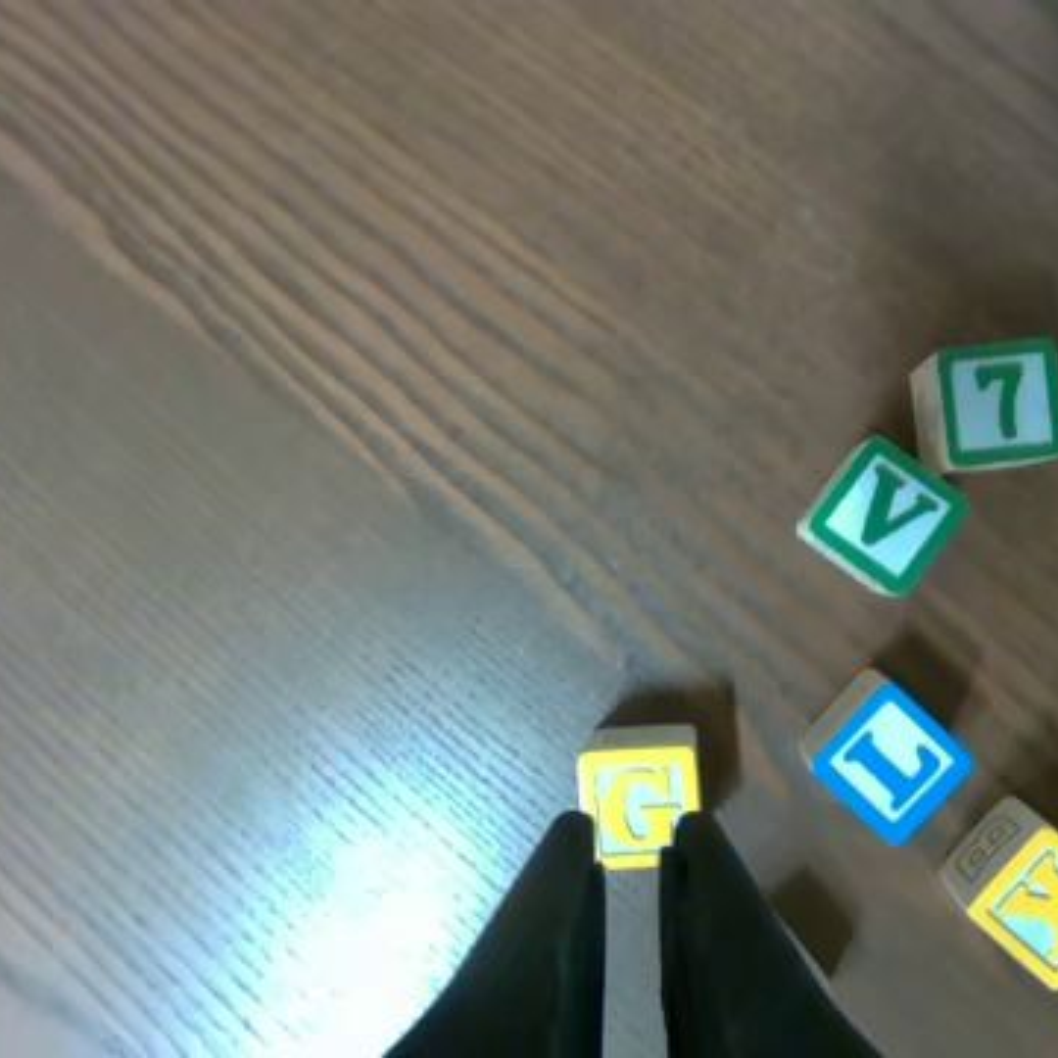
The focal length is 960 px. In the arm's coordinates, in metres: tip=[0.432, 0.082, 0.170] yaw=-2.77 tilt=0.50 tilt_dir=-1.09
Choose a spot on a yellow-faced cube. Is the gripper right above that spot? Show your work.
Yellow-faced cube: pixel (639, 789)
Going straight down, the gripper lands at: (653, 674)
Error right in the picture ≈ -0.003 m
Error up in the picture ≈ -0.026 m
Picture right, in the arm's axes = (cos(yaw), sin(yaw)) = (cos(-2.77), sin(-2.77)) = (-0.932, -0.363)
Picture up, in the arm's axes = (-sin(yaw), cos(yaw)) = (0.363, -0.932)
Move = error right · picture right + error up · picture up = -0.003 · (-0.932, -0.363) + (-0.026) · (0.363, -0.932) = (-0.007, 0.025) m
New position = tip + move = (0.432, 0.082) + (-0.007, 0.025) = (0.425, 0.107) m
Length of the move = √((-0.007)² + 0.025²) = 0.026 m
Lined up (within 0.02 m)? 0.026 ≥ 0.02, so no
